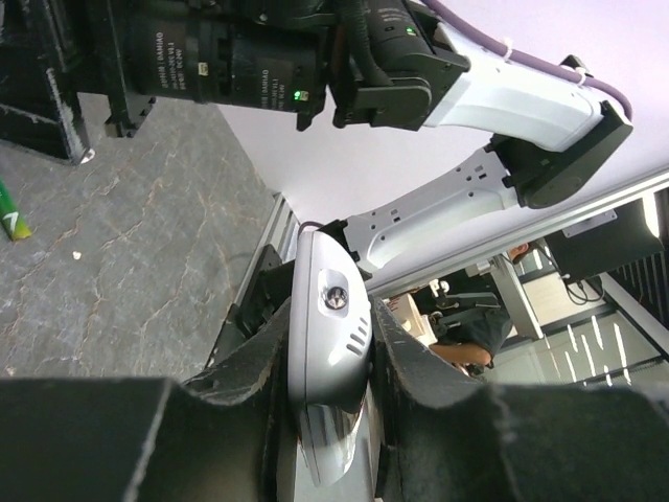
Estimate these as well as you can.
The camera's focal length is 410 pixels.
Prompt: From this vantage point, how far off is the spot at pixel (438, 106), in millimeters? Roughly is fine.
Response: 284 millimeters

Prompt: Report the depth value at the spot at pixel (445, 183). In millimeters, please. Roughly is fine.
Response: 457 millimeters

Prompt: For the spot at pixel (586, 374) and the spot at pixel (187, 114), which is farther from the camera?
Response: The spot at pixel (586, 374)

